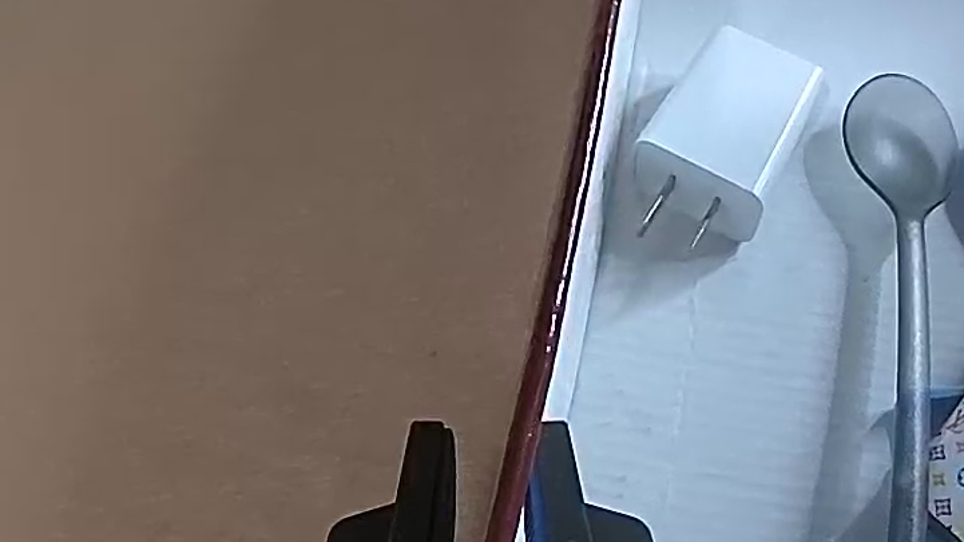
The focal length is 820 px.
1. Is a right pan the correct fix for the white charger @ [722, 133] being off-centre?
yes
2. Hit the white charger sideways toward the nearest side edge of the frame. Which way is that, right or left?
right
